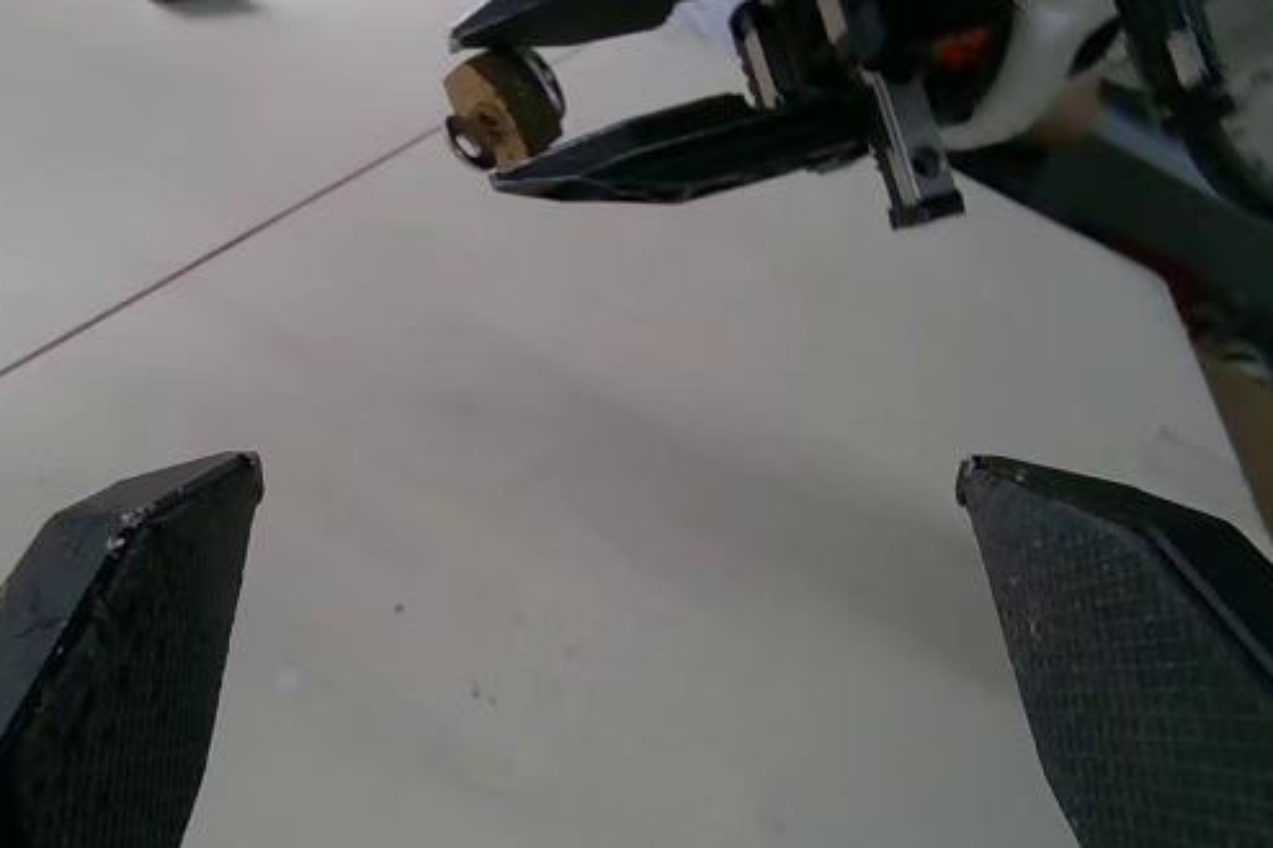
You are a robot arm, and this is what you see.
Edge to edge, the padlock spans 26 mm.
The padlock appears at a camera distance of 216 mm.
